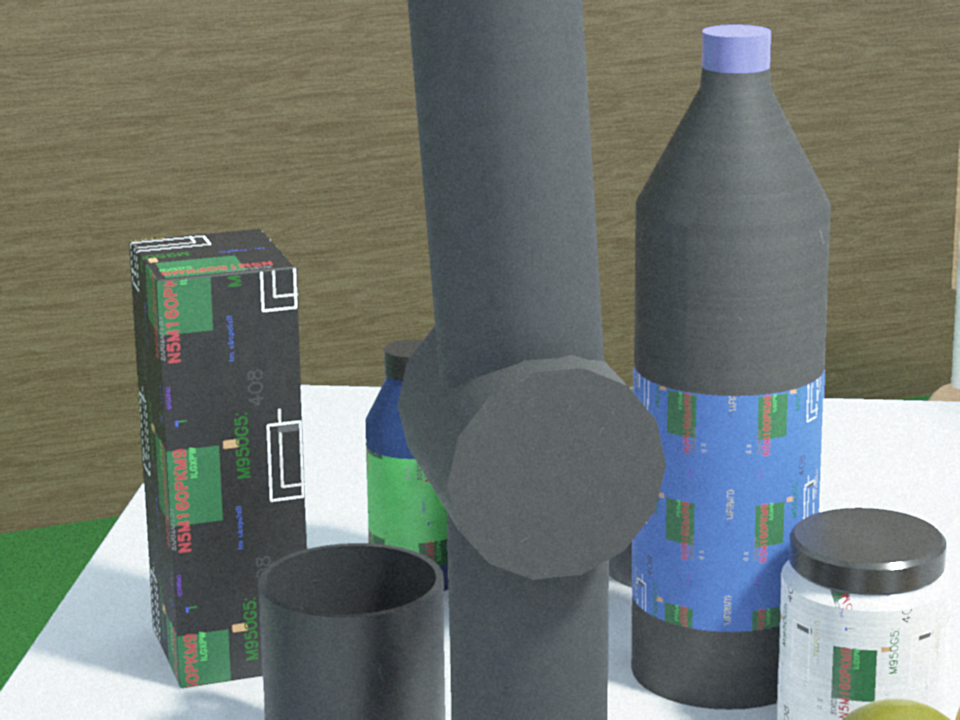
how long the box @ (217,440) is? No need to be exact. -> 215 millimetres
The jar @ (862,613) is how far from the bottle @ (727,380)? No need to be exact. -> 119 millimetres
Jaw opening for the bottle @ (727,380)? No need to be exact. -> 86 millimetres
How long is the bottle @ (727,380) in actual size? No need to be exact. -> 316 millimetres
